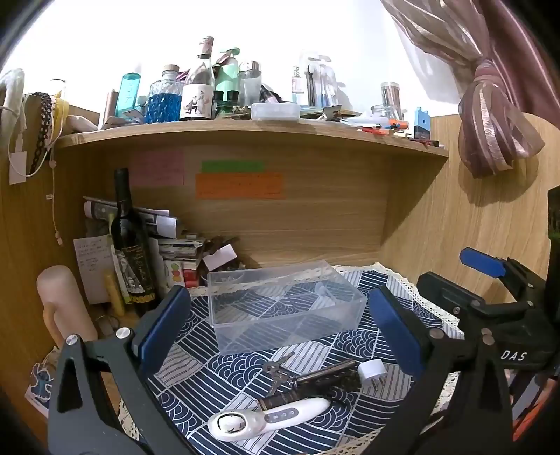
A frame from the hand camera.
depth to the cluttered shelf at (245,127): 10 in.
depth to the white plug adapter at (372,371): 9 in.
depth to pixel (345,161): 20 in.
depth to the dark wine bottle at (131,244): 12 in.
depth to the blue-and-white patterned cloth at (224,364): 11 in.
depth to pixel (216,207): 19 in.
